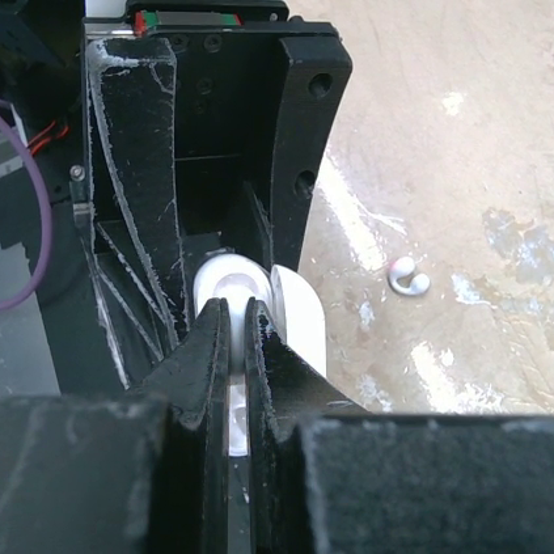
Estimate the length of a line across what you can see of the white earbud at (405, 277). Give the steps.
Real span ≈ 2.8 cm
Edge pixels: (393, 263), (421, 294)
Span in the image = √((421 - 393)² + (294 - 263)²) = 42 px
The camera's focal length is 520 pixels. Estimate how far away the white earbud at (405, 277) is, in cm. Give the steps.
Depth = focal length · real span / span in the image = 520 · 2.8 / 42 = 34.7 cm
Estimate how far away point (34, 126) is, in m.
0.43
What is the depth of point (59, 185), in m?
0.42
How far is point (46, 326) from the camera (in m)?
0.39
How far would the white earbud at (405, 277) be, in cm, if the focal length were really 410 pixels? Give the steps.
Depth = focal length · real span / span in the image = 410 · 2.8 / 42 = 27.3 cm
